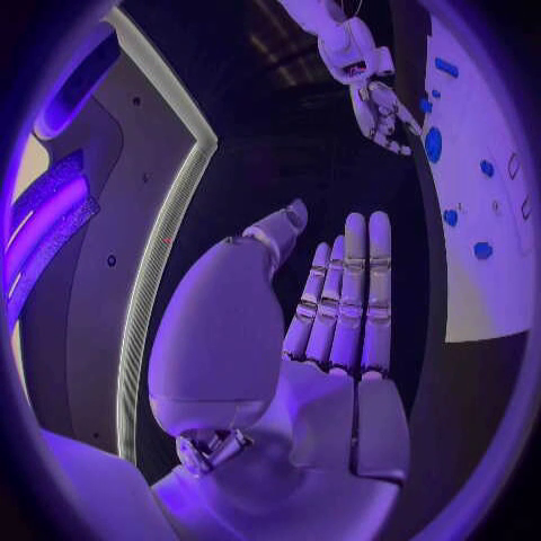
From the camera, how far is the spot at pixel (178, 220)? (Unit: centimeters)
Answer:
~122.2 centimeters.
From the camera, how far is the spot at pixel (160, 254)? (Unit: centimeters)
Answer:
~112.0 centimeters.
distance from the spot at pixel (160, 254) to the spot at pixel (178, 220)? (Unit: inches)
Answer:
~11.7 inches.
